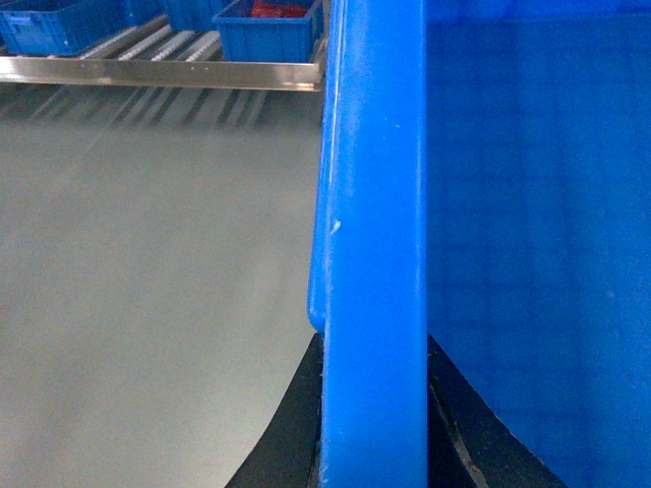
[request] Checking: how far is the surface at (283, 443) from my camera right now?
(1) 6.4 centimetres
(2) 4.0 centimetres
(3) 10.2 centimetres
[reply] 1
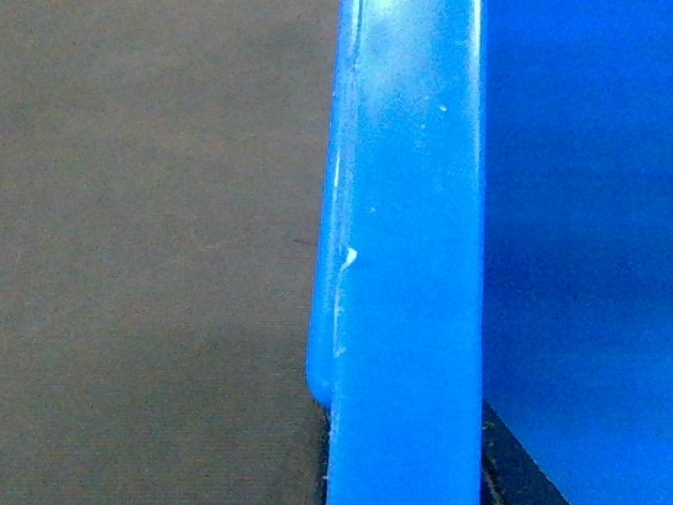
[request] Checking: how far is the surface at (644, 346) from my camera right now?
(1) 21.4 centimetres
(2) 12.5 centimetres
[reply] 1
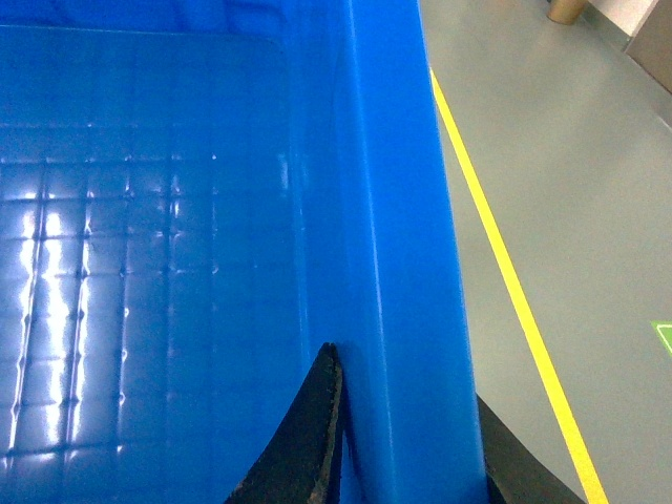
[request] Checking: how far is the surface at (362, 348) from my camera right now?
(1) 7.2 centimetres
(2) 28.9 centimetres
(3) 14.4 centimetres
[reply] 1
